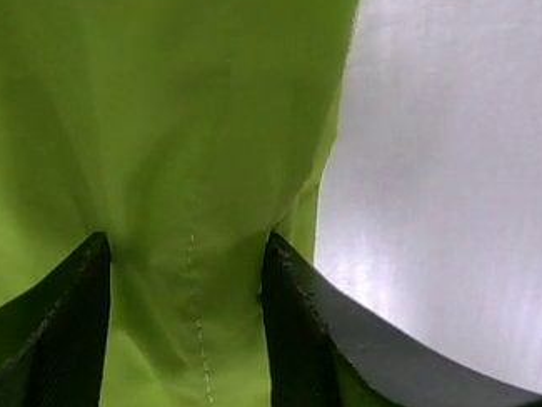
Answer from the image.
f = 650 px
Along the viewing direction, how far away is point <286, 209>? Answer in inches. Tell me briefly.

Somewhere near 5.4 in.

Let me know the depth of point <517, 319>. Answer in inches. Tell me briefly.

Somewhere near 7.4 in.

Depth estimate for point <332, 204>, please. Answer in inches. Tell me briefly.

6.2 in or so.

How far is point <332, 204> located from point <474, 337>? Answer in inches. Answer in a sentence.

The distance is about 2.5 in.

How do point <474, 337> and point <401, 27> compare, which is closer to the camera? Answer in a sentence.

The closer one is point <401, 27>.

